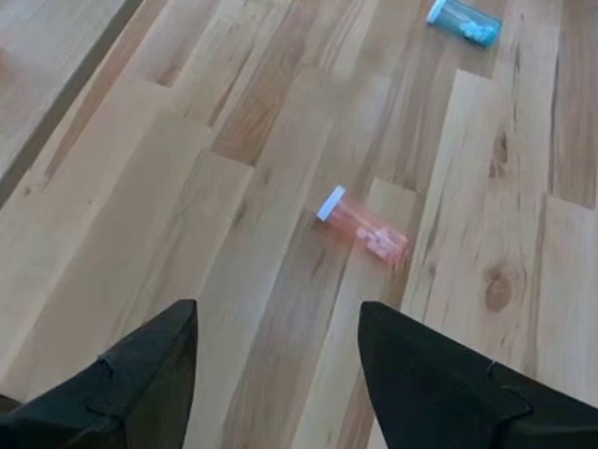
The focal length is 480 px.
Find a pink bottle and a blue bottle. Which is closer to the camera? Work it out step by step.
Pink bottle: pixel (343, 210), depth ≈ 33.9 cm
Blue bottle: pixel (453, 16), depth ≈ 43.1 cm
Comparison: 33.9 < 43.1
Closer: pink bottle
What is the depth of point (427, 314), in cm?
32.4
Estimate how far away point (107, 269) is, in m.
0.316
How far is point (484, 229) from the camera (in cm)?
35.6
